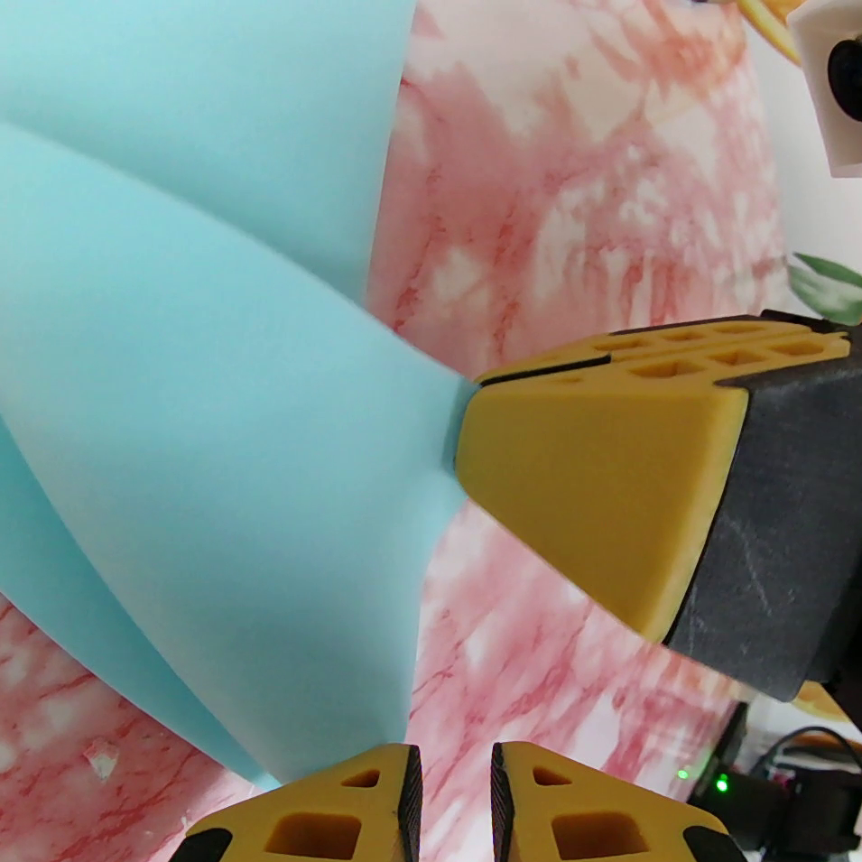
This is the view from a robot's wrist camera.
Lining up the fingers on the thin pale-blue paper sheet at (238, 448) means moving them three centimetres left and five centimetres up.
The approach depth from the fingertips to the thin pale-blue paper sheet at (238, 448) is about two centimetres.
